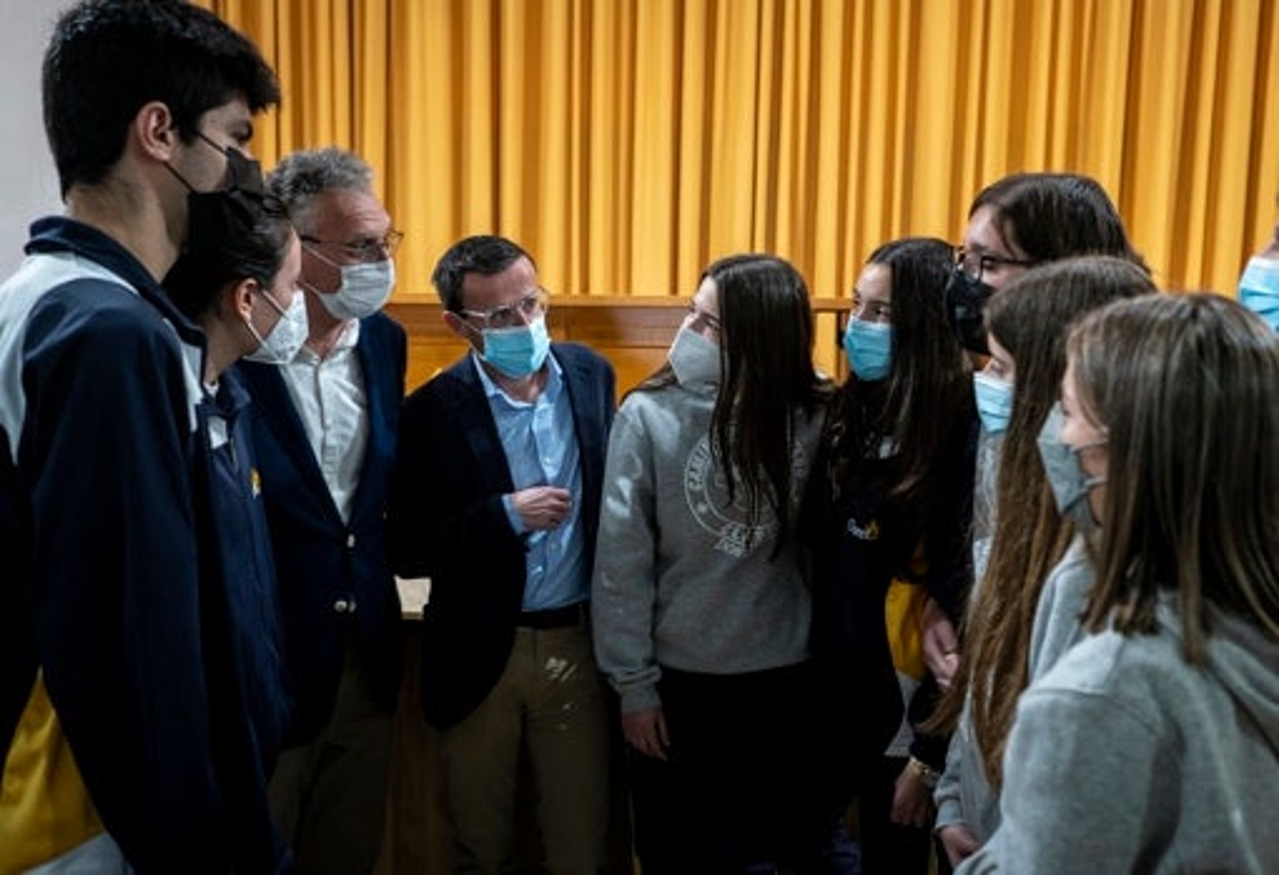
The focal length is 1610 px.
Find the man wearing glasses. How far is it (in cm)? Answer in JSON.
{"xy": [332, 515], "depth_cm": 237.2}
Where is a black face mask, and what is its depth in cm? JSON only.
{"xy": [224, 204], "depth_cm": 189.7}
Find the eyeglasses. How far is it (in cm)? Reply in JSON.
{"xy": [364, 246], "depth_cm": 251.7}
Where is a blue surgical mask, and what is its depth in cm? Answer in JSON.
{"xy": [1067, 475], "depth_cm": 169.1}
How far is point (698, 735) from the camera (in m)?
2.448
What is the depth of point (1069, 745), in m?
1.527
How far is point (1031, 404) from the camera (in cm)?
190.3
